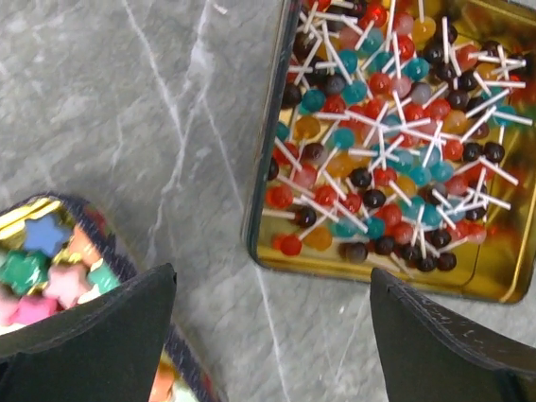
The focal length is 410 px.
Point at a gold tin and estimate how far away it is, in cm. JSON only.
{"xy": [490, 276], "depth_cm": 27.2}
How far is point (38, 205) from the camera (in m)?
0.22
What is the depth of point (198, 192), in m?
0.25
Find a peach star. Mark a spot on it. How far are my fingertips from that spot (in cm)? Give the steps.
Where the fingertips would meet: pixel (270, 277), depth ≈ 14.9 cm
Peach star: pixel (66, 288), depth ≈ 21.6 cm
Ahead = object depth - fingertip depth = 21.6 - 14.9 = 6.7 cm
Right of the fingertips ≈ -11.2 cm
Down from the fingertips ≈ 1.4 cm
Straight-line distance = √(ahead² + right² + down²) = √(6.7² + (-11.2)² + 1.4²) = 13.1 cm
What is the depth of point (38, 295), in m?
0.22
